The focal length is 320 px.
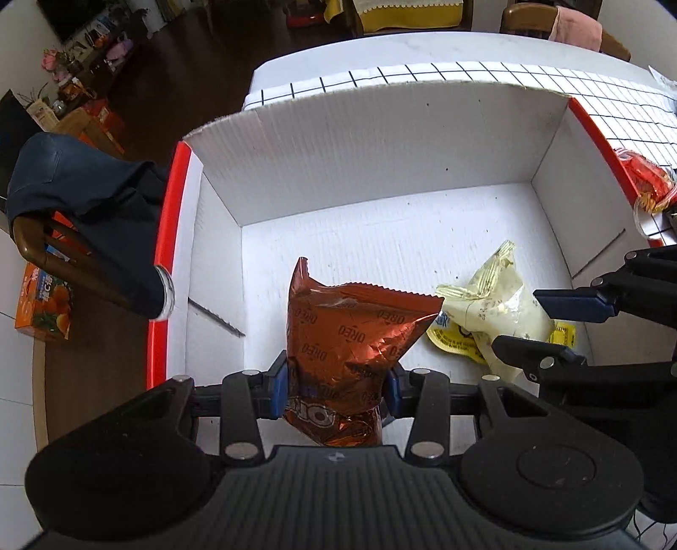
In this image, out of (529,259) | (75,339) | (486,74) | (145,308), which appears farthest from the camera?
(75,339)

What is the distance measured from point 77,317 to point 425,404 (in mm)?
1623

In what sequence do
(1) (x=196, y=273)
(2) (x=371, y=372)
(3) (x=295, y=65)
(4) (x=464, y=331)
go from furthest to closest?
(3) (x=295, y=65)
(4) (x=464, y=331)
(1) (x=196, y=273)
(2) (x=371, y=372)

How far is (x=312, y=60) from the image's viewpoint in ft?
1.202

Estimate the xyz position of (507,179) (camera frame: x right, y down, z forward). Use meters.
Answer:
(0.152, -0.092, 0.241)

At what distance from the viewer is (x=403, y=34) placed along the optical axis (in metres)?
0.378

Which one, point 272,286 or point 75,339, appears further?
point 75,339

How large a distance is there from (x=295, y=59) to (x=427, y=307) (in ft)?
1.414

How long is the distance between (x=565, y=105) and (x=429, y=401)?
0.226 metres

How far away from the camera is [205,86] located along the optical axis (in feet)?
5.354

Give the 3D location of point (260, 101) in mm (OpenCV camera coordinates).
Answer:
(-92, -224, 338)

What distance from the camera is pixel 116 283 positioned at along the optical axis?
1.768 feet

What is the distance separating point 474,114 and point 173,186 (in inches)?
7.80

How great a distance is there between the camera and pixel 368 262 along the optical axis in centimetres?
23.9

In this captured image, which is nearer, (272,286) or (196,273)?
(196,273)

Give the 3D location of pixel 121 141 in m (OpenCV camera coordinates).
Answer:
(-1.383, -0.916, 1.561)

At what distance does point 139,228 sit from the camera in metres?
0.558

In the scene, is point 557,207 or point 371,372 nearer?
point 371,372

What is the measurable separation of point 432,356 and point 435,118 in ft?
0.530

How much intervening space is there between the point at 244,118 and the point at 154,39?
409.6 centimetres

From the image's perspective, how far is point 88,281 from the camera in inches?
18.52

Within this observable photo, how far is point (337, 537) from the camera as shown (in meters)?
0.038

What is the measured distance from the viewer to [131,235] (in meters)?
0.542
